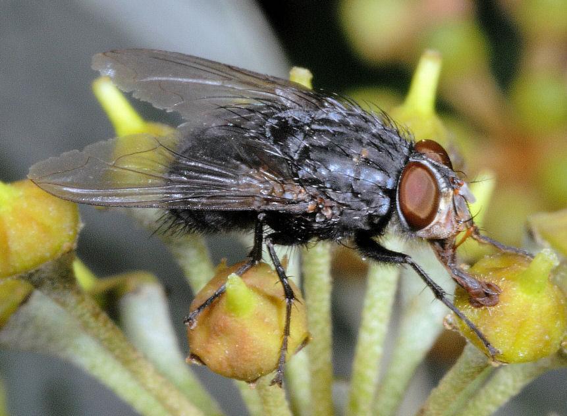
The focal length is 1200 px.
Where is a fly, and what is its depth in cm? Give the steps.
Pixel: (274, 172)
Edges: (37, 164), (527, 255)
Size in the image = sqrt((527 - 37)^2 + (255 - 164)^2) = 498 px
Actual size: about 1.9 cm
Depth = focal length * actual size / size in the image = 1200 * 1.9 / 498 = 4.6 cm
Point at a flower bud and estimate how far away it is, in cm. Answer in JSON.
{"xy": [245, 323], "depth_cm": 3.9}
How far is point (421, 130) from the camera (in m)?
0.048
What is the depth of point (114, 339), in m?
0.045
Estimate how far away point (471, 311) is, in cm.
4.0
